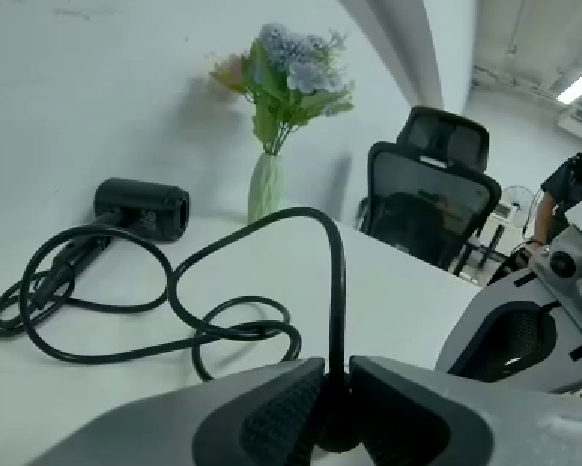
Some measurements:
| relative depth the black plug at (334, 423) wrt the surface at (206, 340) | -7.7 cm |
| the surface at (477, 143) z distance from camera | 58.7 cm |
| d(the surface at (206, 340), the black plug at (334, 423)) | 11.4 cm |
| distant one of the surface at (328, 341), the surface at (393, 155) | the surface at (393, 155) |
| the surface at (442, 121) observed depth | 62.1 cm |
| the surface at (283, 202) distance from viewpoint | 60.0 cm |
